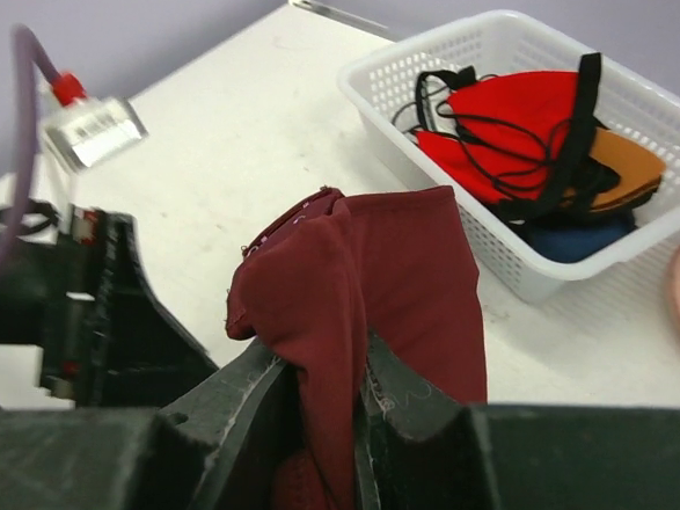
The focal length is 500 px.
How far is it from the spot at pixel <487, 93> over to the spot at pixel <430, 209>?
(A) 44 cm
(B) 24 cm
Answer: (A) 44 cm
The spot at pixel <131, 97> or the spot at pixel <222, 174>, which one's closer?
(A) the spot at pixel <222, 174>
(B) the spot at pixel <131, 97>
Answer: (A) the spot at pixel <222, 174>
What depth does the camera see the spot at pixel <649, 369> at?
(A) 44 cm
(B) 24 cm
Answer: (A) 44 cm
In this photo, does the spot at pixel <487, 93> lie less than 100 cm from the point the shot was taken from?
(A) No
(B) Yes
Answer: (B) Yes
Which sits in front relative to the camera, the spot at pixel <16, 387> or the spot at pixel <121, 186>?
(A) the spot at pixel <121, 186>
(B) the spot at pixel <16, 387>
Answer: (B) the spot at pixel <16, 387>
